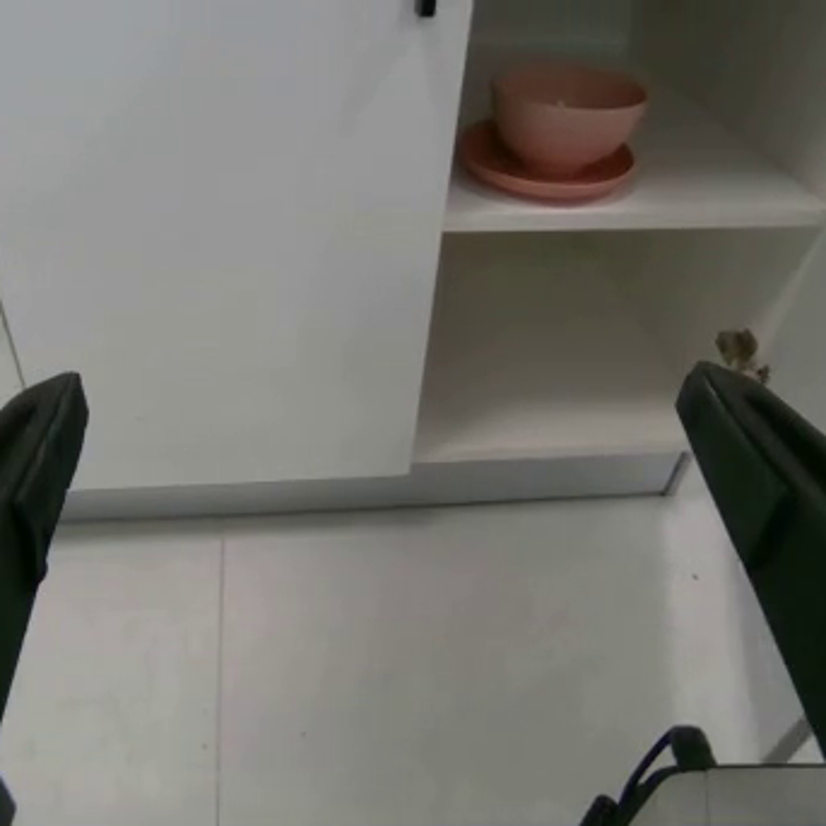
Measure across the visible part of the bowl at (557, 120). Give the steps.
True size ≈ 12.8 cm
Edges: (497, 120), (639, 120)
Size in the image = 639 - 497 = 142 px
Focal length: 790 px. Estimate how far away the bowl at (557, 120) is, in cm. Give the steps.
Distance = focal length * true size / size in the image = 790 * 12.8 / 142 = 71.2 cm
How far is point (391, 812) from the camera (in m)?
0.726
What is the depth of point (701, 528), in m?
0.958
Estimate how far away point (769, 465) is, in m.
0.105
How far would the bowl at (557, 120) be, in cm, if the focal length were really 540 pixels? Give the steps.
Distance = focal length * true size / size in the image = 540 * 12.8 / 142 = 48.7 cm
